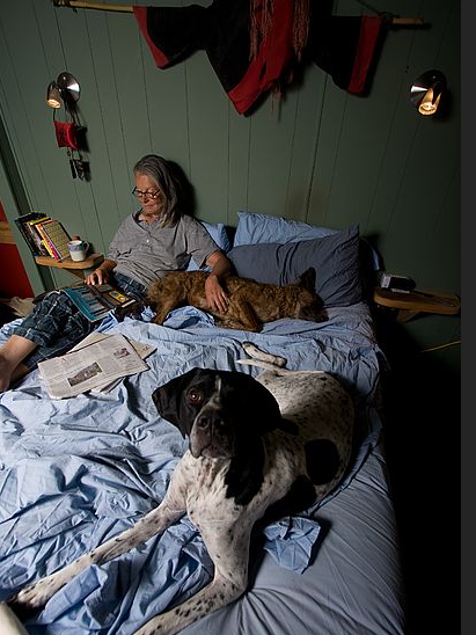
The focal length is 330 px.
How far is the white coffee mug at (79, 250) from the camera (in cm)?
279.3
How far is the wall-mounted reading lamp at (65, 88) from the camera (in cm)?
239.6
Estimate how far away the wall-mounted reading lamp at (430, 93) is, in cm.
190.7
